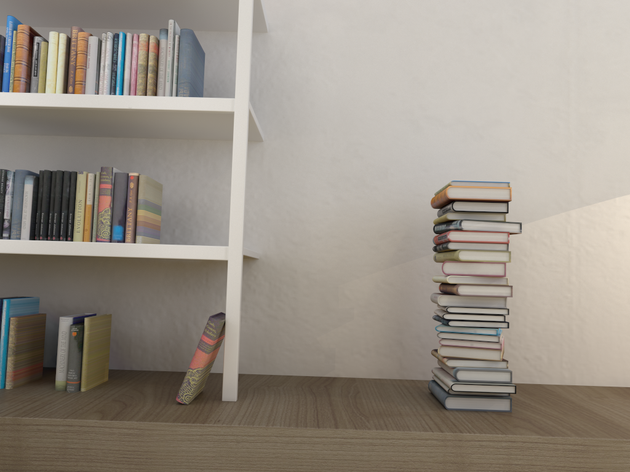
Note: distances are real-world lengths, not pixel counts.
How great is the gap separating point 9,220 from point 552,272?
194cm

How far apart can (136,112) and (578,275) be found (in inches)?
68.1

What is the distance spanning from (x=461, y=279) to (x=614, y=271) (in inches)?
32.3

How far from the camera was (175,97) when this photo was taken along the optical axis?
1.71 meters

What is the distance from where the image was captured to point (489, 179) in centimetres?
213

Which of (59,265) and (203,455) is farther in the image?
(59,265)

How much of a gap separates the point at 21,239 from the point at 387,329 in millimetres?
1313

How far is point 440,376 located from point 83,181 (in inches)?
51.3

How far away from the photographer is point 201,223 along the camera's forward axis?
84.2 inches

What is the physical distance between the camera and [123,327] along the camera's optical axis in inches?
83.2

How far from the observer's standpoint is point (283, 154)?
215cm

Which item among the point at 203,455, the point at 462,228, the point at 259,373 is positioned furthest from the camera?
the point at 259,373

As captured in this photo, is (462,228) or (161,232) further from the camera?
(161,232)

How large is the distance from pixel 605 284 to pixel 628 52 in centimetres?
93

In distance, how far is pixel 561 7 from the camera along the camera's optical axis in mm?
2181

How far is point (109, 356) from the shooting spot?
82.9 inches

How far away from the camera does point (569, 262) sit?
2108 millimetres

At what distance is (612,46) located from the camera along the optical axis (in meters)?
2.17

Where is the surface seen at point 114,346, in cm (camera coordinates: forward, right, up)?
(211, -78, -43)

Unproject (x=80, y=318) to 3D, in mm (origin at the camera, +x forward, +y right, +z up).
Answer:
(1785, -768, -271)

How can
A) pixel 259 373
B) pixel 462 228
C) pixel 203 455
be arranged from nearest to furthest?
1. pixel 203 455
2. pixel 462 228
3. pixel 259 373

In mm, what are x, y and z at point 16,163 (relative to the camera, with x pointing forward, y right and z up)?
(2165, -1183, 289)

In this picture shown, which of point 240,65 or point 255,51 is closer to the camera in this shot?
point 240,65
